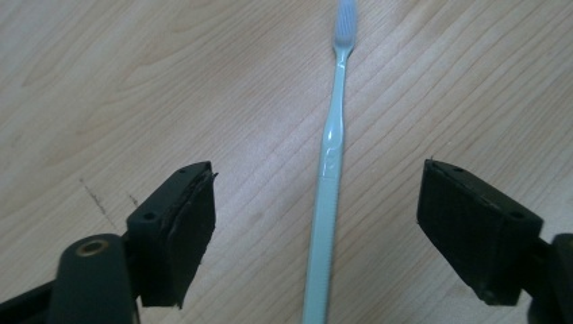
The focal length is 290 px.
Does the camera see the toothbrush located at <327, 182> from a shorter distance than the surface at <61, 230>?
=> Yes
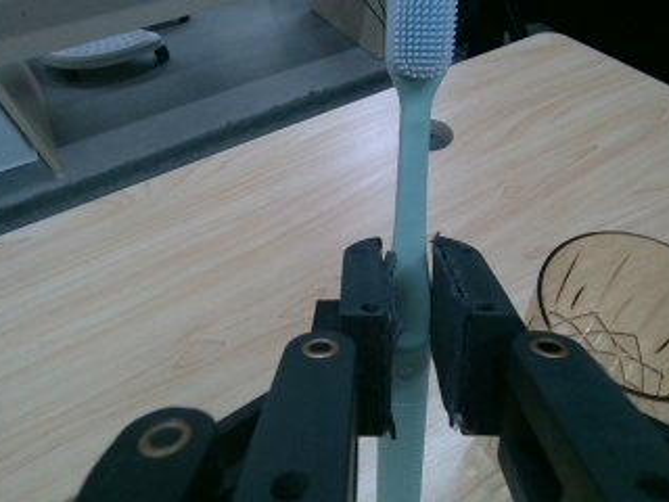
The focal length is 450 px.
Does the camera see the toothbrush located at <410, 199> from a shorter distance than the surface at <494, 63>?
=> Yes
